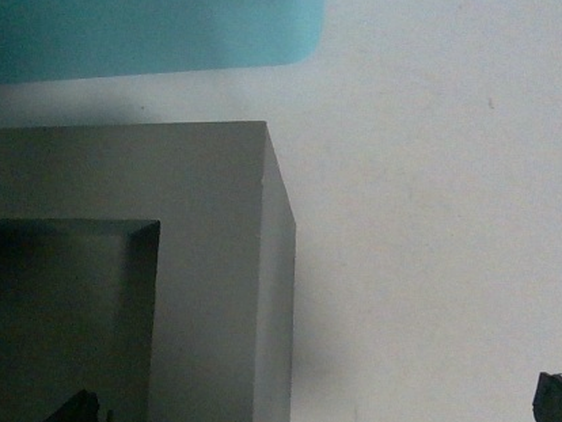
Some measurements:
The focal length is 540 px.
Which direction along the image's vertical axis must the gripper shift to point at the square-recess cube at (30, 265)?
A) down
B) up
B)
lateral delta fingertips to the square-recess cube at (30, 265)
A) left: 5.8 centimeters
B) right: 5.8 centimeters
A)
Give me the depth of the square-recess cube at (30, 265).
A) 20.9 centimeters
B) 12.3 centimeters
B)
